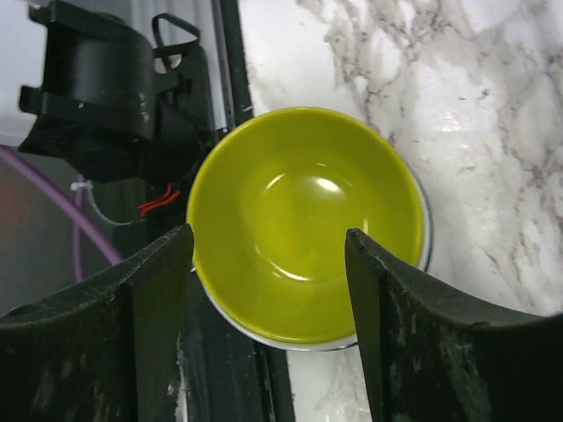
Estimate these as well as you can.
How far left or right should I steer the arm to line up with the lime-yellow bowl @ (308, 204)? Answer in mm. 22 millimetres to the right, approximately.
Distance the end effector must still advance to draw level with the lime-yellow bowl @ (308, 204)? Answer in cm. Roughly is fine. Approximately 6 centimetres.
